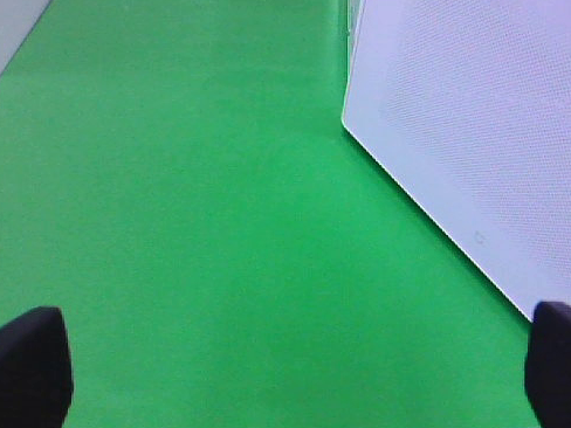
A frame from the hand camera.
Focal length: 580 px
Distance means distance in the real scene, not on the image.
- Find the distance between the point at (421,373) and the point at (268,204).
- 7.2 inches
- Given 8 inches, is the point at (301,170) nearer the camera than that?
- no
- Guess how far the point at (421,373) is from the lens.
- 15.7 inches
- Which one's nearer, the point at (445,394) or the point at (268,204)?
- the point at (445,394)
- distance from camera to the point at (1,306)?
- 16.4 inches
- For this image, determine the depth of the point at (517,85).
- 13.7 inches
- Give me the direct distance from the point at (1,306) to the point at (517,85).
- 14.8 inches
- Not the pixel distance, the real one: how far is the point at (445,394) from the point at (73,129)?
- 15.3 inches
